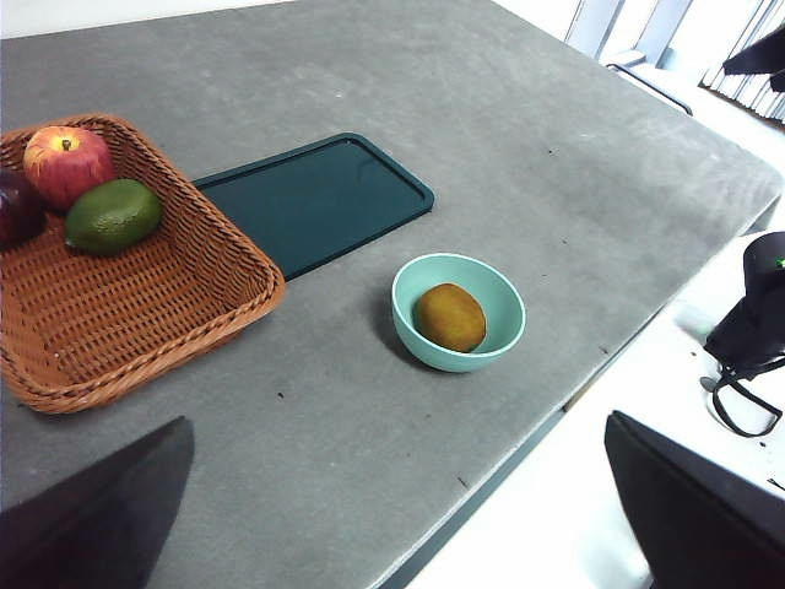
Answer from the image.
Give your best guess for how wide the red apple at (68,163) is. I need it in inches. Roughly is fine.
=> My estimate is 3 in.
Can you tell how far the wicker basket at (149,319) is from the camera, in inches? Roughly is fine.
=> I'd estimate 18 in.
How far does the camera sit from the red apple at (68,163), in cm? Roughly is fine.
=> I'd estimate 46 cm.
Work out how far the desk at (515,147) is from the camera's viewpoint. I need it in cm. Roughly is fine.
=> Around 79 cm.
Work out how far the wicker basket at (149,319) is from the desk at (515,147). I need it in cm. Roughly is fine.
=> ~54 cm
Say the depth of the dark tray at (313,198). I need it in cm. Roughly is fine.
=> It's about 61 cm away.
